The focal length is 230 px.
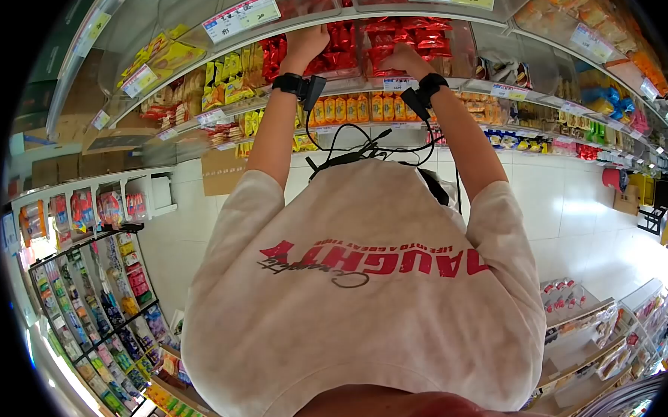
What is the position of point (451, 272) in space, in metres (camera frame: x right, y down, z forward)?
(0.135, 0.075, 0.235)

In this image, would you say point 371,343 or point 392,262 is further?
point 392,262

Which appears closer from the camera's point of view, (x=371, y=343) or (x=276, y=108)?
(x=371, y=343)

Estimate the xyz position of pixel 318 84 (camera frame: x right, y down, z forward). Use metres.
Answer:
(-0.033, -0.226, 0.377)

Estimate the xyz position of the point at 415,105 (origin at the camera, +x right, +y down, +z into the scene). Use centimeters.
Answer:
(14.7, -19.2, 37.9)

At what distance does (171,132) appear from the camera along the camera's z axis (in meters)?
0.618

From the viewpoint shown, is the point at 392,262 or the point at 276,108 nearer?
the point at 392,262

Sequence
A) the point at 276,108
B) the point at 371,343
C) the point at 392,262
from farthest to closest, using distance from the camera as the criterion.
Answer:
the point at 276,108, the point at 392,262, the point at 371,343

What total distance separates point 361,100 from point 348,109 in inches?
2.22

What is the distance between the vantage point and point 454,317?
0.178 m

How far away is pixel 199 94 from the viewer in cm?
57.0

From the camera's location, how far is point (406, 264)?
0.802 feet

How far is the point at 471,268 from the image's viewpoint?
8.80 inches

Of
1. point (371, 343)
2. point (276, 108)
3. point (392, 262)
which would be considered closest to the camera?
point (371, 343)

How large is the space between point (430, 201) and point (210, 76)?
2.329 ft

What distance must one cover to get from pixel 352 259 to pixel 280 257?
86 mm

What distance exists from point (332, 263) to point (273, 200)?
0.439 feet

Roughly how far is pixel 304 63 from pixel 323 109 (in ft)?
1.375

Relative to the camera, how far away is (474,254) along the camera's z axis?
234 mm

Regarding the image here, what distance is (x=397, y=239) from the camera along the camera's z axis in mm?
293

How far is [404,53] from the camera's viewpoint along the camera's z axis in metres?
0.341

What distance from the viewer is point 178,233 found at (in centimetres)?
181.7

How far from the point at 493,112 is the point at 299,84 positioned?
68.9 cm
